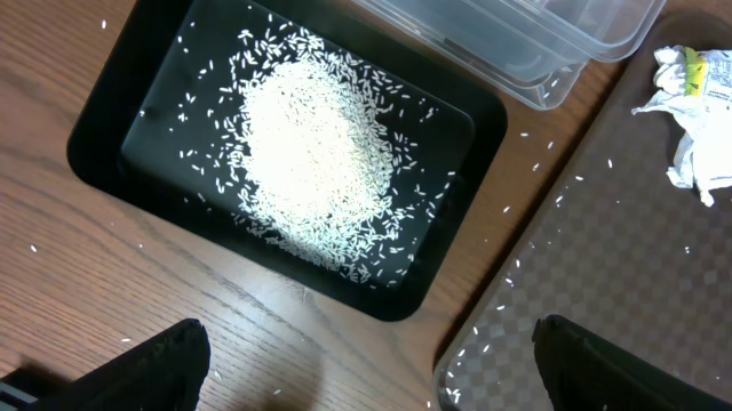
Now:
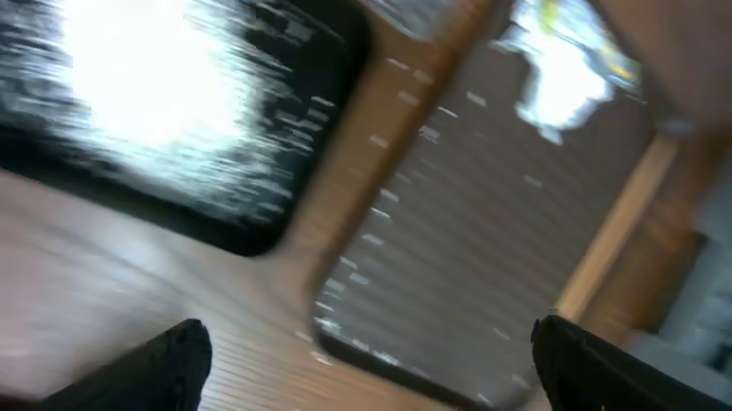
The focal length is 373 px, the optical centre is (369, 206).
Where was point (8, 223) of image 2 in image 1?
[198, 276]
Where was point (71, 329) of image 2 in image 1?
[231, 370]
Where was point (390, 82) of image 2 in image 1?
[519, 153]
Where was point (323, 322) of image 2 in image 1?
[446, 390]
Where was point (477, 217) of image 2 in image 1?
[619, 291]
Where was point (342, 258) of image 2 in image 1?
[469, 325]
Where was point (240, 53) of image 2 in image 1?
[381, 134]
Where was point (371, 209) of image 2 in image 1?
[499, 278]
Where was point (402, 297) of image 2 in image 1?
[532, 374]
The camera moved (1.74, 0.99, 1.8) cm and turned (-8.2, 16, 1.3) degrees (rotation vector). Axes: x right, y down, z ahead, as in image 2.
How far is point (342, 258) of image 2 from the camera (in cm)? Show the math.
Match in image 1: (469, 325)
Lens distortion: small
Without the rotation = (469, 325) rotated by (8.2, -16, -1.3) degrees = (363, 264)
Shift in x = 363 − 342 = 21 px
Pixels from centre = 363 − 369 = -6 px
Depth = (focal length × move right − pixels from centre × move ahead) ÷ shift = (373 × 1.74 − (-6) × 1.8) ÷ 21 = (649.02 − (-10.8)) ÷ 21 = 659.82 ÷ 21 = 31.4 cm
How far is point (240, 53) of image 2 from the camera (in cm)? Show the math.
Match in image 1: (381, 134)
Lens distortion: small
Without the rotation = (381, 134) rotated by (8.2, -16, -1.3) degrees = (271, 74)
Shift in x = 271 − 240 = 31 px
Pixels from centre = 271 − 369 = -98 px
Depth = (focal length × move right − pixels from centre × move ahead) ÷ shift = (373 × 1.74 − (-98) × 1.8) ÷ 31 = (649.02 − (-176.4)) ÷ 31 = 825.42 ÷ 31 = 26.6 cm
